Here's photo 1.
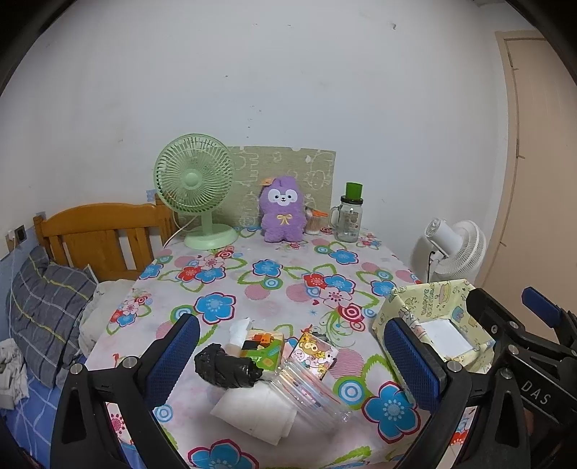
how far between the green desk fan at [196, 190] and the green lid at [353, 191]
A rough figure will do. 0.44 m
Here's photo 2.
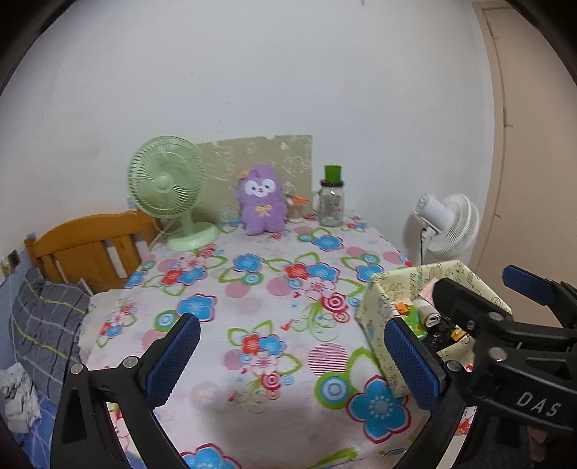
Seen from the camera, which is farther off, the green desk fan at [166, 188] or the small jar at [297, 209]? the small jar
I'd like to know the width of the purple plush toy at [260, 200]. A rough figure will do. 0.13 m
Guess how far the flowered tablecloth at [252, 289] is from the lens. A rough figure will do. 0.43 m
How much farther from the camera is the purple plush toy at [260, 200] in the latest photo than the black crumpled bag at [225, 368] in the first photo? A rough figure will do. 0.40 m
